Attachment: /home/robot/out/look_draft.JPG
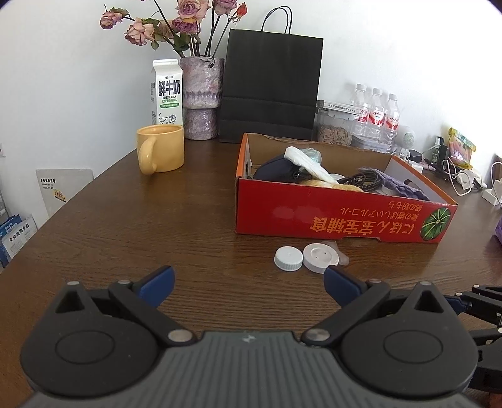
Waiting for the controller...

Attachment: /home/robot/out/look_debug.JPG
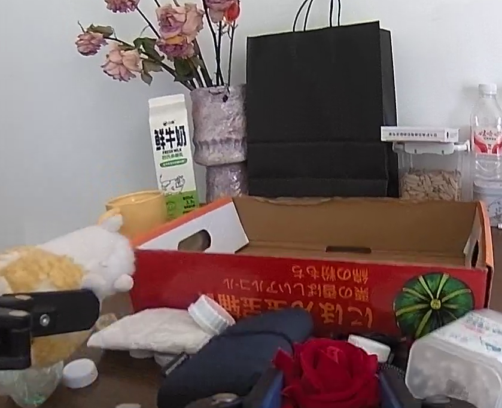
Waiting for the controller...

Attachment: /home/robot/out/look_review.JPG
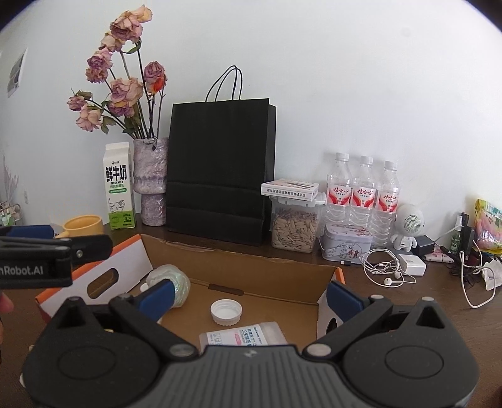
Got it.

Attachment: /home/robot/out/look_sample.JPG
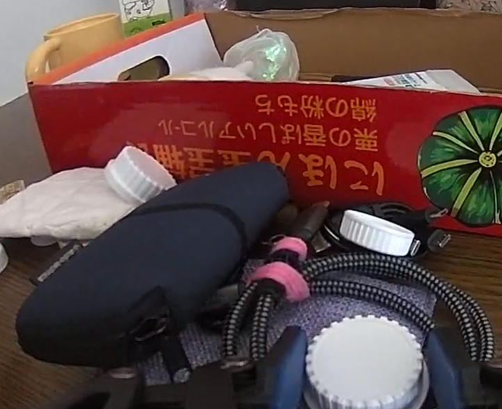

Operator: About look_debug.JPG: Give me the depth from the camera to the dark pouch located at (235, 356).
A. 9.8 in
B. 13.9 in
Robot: A
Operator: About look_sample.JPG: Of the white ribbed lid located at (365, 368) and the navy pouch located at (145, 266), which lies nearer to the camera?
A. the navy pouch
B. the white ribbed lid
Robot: B
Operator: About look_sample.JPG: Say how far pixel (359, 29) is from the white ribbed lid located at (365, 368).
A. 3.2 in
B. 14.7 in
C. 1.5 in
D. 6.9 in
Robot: B
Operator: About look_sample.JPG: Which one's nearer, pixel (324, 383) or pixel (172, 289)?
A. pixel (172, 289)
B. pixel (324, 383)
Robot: B
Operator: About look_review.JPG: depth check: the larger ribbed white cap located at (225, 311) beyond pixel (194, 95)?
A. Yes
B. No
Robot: B
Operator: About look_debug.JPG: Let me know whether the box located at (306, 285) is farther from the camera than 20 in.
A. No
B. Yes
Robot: A
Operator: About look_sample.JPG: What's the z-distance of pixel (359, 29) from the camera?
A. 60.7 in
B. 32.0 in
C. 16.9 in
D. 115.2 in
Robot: C
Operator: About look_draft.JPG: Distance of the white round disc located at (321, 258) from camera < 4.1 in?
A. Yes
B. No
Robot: B
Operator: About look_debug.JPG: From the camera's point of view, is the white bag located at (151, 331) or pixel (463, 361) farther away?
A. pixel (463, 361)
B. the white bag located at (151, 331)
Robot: B
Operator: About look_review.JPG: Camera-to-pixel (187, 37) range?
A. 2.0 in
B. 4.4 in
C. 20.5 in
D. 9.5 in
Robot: C
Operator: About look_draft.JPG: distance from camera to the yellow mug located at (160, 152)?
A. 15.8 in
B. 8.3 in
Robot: A
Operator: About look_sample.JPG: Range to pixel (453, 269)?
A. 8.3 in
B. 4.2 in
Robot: A
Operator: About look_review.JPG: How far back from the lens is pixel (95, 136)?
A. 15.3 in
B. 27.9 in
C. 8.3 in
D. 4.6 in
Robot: B
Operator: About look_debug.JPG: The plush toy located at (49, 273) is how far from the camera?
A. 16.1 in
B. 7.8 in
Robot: B
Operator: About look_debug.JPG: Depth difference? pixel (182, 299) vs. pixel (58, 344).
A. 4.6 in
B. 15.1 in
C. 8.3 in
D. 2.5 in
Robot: C
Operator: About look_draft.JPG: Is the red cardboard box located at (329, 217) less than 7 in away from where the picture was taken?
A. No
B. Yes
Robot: A
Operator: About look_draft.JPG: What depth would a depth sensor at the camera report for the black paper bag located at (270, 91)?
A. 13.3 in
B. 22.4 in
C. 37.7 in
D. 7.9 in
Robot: B
